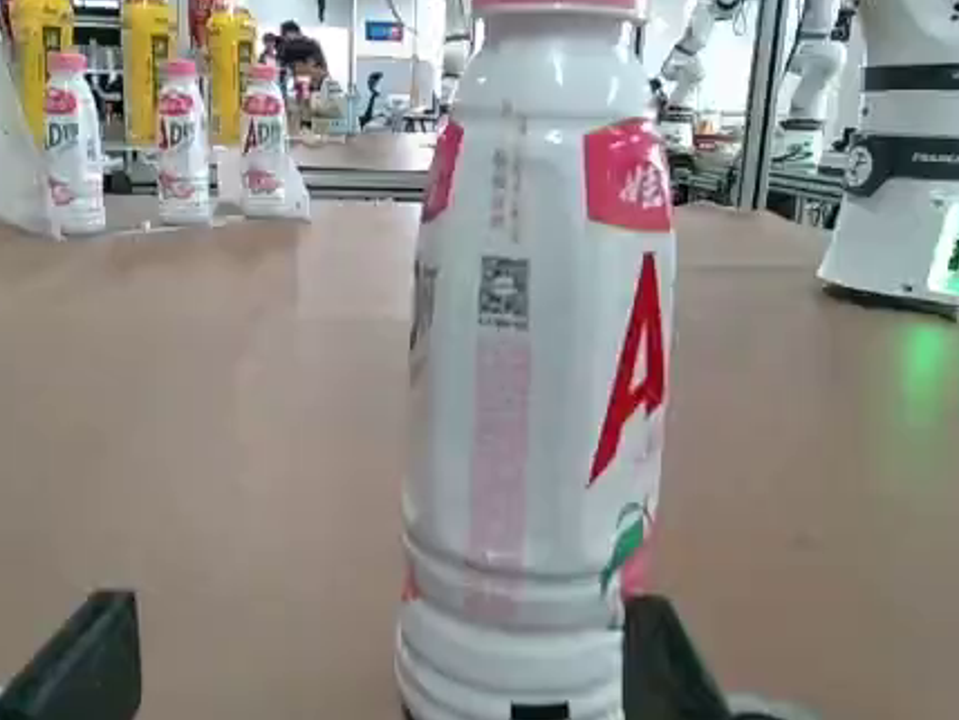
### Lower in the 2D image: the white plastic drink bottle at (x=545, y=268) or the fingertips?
the fingertips

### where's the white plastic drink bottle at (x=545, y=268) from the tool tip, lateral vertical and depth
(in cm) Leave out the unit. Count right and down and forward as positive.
[3.2, -5.9, 3.7]

